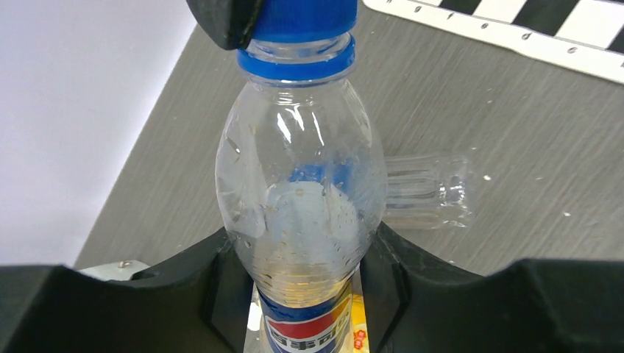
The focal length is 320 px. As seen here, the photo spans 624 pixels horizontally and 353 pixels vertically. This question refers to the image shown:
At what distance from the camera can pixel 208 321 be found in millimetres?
74

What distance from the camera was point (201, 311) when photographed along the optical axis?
0.229ft

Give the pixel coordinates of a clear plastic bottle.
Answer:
(301, 176)

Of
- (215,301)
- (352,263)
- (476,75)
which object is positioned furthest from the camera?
(476,75)

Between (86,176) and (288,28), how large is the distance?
0.652 meters

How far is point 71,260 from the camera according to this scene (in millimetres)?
643

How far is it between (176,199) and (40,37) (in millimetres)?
287

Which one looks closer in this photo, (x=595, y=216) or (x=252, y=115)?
(x=252, y=115)

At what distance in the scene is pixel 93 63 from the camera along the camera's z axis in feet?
1.608

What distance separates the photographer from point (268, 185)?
83 millimetres

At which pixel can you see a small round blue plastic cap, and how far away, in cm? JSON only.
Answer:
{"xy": [305, 15], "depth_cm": 6.4}

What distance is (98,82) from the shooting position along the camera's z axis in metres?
0.509

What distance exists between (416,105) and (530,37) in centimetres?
10.9

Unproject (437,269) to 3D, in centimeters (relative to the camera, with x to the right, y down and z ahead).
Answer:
(3.0, 2.2, 7.6)

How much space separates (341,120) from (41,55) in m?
0.556

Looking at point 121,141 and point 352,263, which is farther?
point 121,141

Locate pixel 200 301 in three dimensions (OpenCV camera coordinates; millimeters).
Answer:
(-24, 27, 69)

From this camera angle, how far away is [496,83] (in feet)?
0.944

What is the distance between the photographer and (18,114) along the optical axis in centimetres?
46.3
